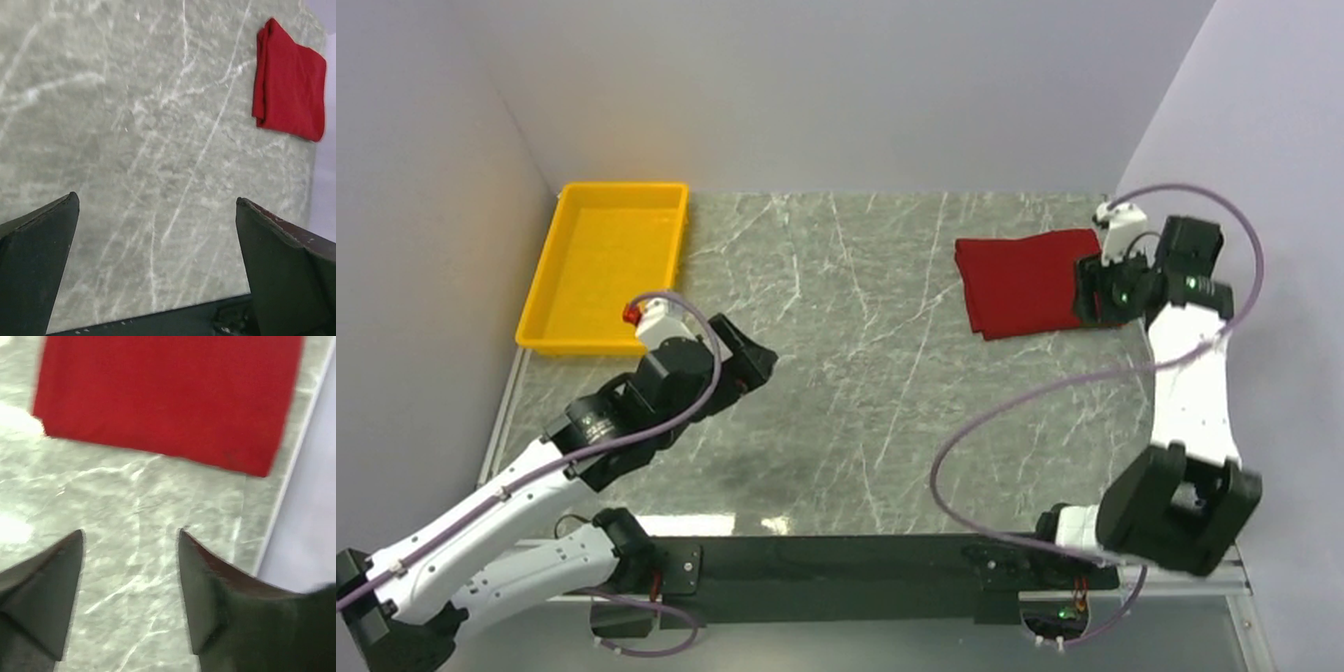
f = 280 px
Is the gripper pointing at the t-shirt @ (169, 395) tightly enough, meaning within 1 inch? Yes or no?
No.
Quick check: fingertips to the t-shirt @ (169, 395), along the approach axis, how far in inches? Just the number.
7.9
